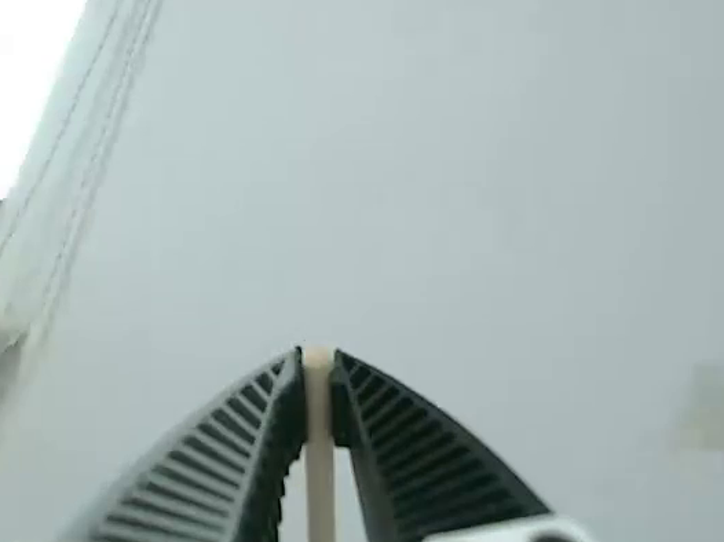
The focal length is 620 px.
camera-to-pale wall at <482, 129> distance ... 49.5cm
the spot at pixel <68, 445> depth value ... 51.7cm
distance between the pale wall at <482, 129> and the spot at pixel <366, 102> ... 9.7cm
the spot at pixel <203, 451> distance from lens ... 9.4cm
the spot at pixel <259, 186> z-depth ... 51.4cm
